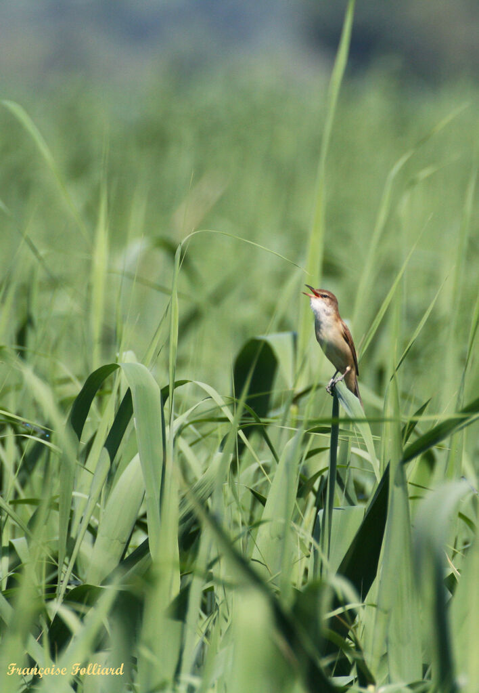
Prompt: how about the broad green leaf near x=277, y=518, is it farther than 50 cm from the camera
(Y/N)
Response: Y

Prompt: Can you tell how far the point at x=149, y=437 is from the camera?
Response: 108.3 cm or so.

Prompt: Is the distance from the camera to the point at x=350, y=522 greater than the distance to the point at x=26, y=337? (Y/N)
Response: N

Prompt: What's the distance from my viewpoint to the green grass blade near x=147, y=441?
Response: The green grass blade near x=147, y=441 sits about 108.1 cm away.

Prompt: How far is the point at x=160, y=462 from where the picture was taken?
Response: Depth: 108.5 cm.

